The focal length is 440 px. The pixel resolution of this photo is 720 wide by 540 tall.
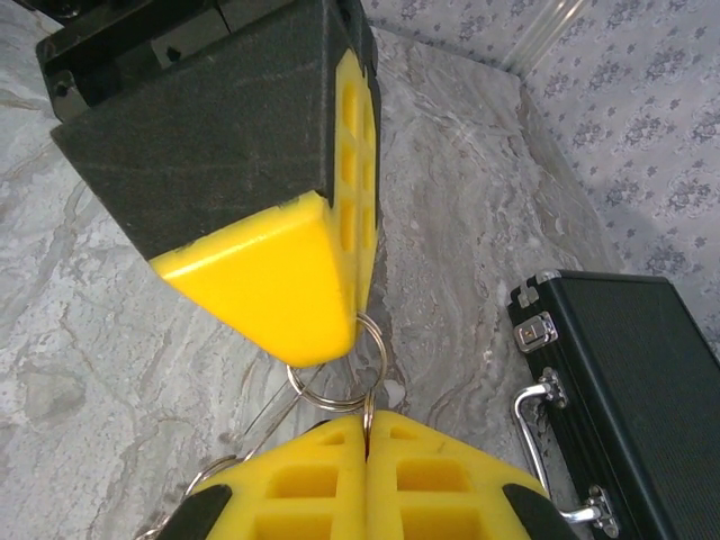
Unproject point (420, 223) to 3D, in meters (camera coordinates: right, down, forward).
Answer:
(0.060, -0.048, 0.451)

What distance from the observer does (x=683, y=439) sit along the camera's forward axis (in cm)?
35.3

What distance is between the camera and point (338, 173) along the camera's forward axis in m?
0.078

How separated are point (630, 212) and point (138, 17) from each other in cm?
68.0

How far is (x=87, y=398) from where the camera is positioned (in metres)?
0.248

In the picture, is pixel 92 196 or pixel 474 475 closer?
pixel 474 475

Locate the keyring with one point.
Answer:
(333, 397)

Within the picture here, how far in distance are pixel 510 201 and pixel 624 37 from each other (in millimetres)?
337

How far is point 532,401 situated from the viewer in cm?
38.9

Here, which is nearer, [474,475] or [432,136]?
[474,475]

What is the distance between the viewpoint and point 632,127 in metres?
0.619

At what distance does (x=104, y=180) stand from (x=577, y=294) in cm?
39.7

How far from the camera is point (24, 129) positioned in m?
0.315

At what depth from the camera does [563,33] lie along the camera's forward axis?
72.5 centimetres

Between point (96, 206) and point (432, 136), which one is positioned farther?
point (432, 136)

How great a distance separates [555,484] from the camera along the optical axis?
13.99 inches

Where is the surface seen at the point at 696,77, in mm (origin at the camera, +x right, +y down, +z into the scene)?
(427, -246, 554)

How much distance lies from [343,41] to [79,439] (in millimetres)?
254
